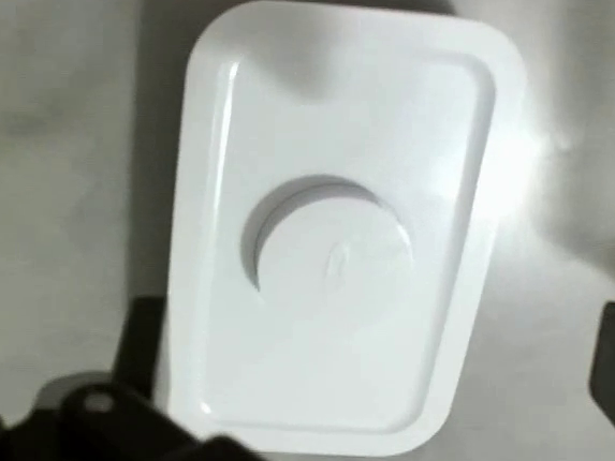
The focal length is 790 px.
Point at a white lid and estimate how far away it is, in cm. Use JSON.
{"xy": [352, 103], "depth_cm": 24.4}
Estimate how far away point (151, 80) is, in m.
0.27
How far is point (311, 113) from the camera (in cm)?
24.7
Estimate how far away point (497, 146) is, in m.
0.25
